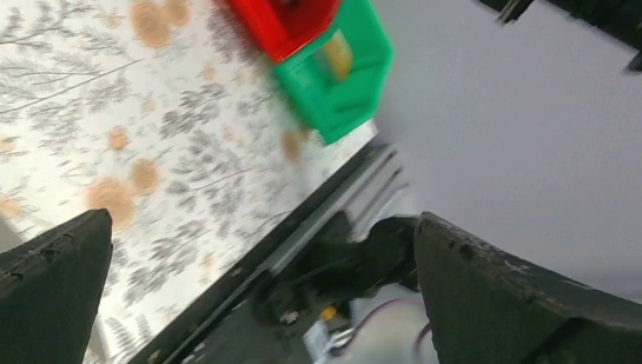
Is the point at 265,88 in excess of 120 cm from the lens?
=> no
